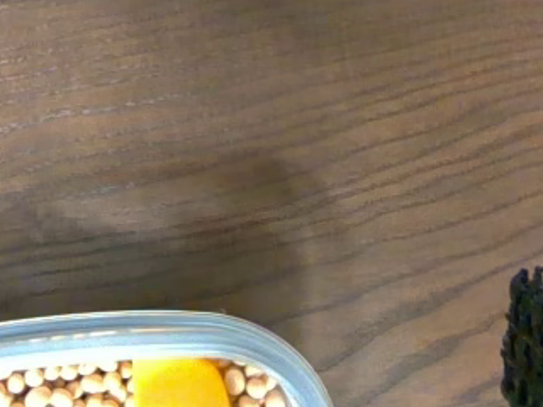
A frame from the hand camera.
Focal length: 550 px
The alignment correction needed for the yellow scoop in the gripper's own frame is zero inches to the left and three inches down.
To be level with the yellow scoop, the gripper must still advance two inches.
